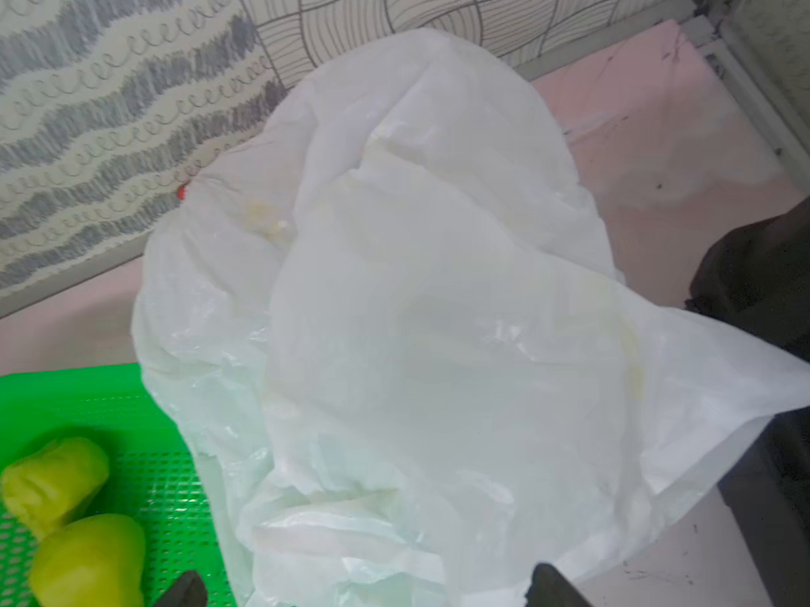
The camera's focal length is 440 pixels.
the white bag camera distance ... 7.1 inches.
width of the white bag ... 11.8 inches.
